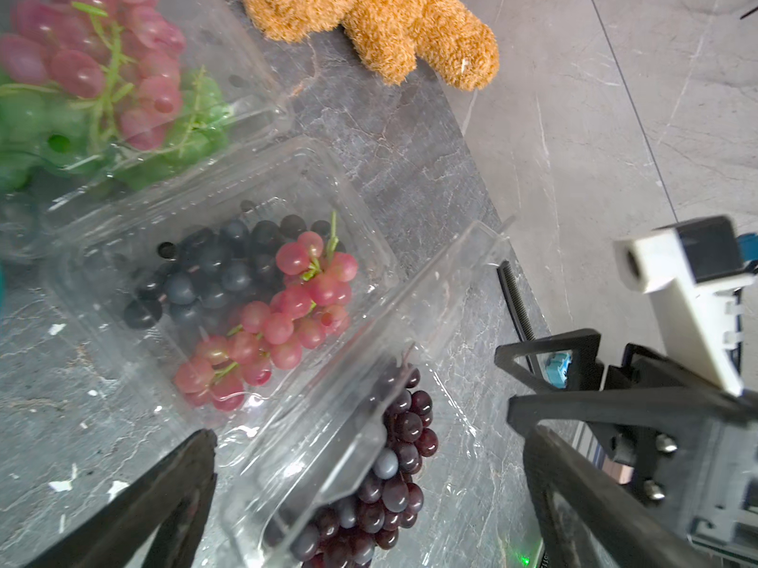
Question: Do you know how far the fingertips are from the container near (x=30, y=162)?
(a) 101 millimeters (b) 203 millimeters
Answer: b

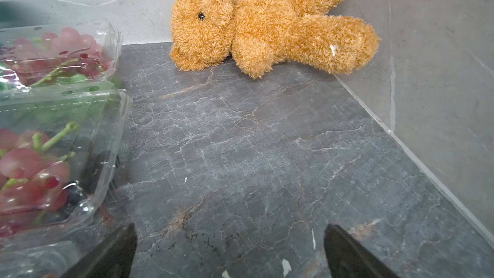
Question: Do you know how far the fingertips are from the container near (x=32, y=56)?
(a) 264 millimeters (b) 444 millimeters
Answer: a

